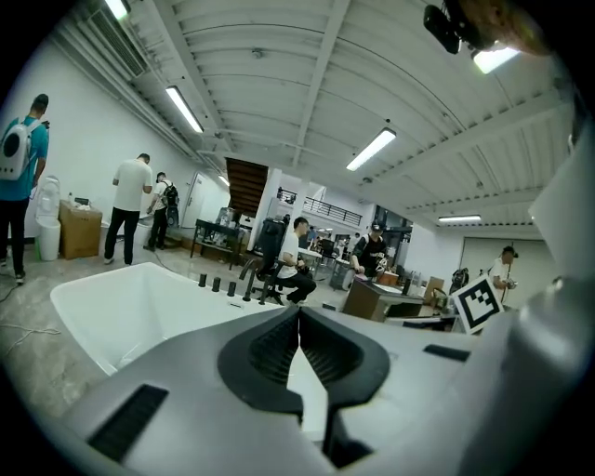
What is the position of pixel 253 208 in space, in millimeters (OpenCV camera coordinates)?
(-1648, -1086, 5081)

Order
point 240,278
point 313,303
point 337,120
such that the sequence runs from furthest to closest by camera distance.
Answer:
point 313,303 > point 337,120 > point 240,278

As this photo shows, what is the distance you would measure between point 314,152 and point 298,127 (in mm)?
540

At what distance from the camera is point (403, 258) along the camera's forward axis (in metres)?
5.875

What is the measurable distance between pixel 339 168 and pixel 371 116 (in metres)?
1.738

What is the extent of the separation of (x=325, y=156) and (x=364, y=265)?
7.185ft

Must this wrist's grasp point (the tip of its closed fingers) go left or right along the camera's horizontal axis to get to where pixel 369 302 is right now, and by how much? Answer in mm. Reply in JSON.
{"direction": "right", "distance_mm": 701}

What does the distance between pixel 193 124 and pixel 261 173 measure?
228.4 centimetres

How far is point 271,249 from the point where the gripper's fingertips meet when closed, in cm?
198.8

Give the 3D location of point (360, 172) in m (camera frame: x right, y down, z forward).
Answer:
(1.522, -1.583, 3.066)

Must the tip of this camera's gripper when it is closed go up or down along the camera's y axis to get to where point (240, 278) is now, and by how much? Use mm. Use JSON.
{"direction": "down", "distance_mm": 140}

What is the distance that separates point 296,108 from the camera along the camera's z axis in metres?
1.710

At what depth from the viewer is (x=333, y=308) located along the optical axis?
1.684 meters

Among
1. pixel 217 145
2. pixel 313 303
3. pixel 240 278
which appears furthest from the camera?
pixel 217 145

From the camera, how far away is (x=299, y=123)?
6.684ft

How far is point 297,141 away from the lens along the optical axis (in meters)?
2.297

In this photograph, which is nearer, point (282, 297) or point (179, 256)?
point (282, 297)

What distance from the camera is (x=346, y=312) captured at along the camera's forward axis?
5.004 ft

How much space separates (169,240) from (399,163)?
218.41 inches

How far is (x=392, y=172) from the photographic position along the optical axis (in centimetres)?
239.2

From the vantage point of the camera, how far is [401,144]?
1.738 m

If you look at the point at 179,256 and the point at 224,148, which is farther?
the point at 224,148

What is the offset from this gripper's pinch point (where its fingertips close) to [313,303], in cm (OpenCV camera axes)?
(28.6, 113.0, 226.4)

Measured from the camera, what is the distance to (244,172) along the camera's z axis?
400.2cm

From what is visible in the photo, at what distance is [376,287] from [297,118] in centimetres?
271.9

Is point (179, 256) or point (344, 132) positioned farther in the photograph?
point (179, 256)

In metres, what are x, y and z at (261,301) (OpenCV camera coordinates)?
(-0.226, 0.406, 0.831)
